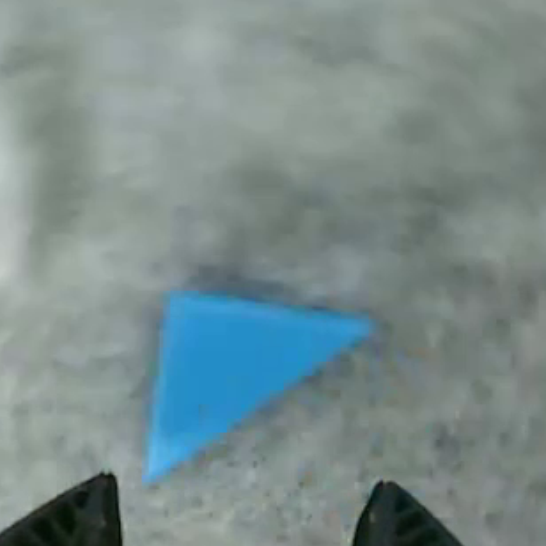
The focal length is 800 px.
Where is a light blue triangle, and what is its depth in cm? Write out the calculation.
Pixel: (234, 369)
Edge pixels: (183, 291), (262, 407)
Size in the image = √((262 - 183)² + (407 - 291)²) = 140 px
Actual size ≈ 2.6 cm
Distance from the camera = focal length · actual size / size in the image = 800 · 2.6 / 140 = 14.9 cm
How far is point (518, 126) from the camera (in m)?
0.14
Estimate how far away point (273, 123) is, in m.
0.14
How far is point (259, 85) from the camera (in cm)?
14.3
